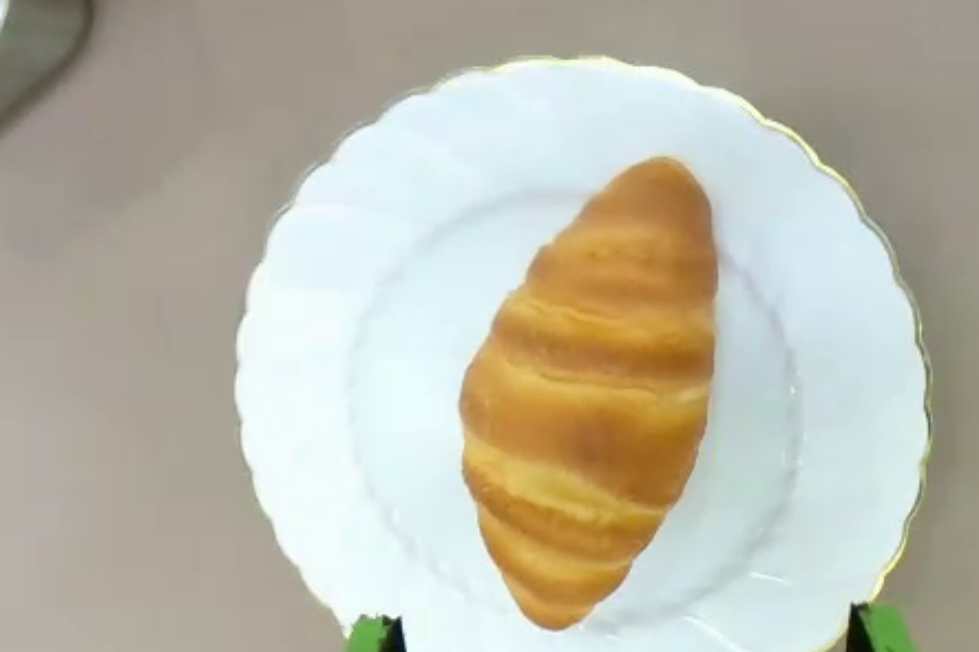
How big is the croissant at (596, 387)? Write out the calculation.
True size ~ 12.3 cm
Edges: (502, 568), (701, 188)
Apparent size = sqrt((701 - 502)**2 + (568 - 188)**2) = 429 px
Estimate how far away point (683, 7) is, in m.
0.210
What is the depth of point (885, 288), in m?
0.213
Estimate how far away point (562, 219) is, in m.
0.225
